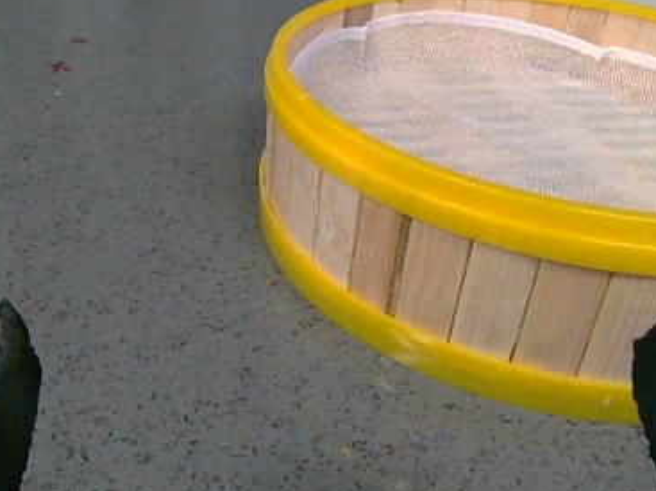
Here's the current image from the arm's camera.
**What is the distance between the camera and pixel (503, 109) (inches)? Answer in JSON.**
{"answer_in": 12.9}

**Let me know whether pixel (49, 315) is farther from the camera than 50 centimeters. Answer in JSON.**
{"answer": false}

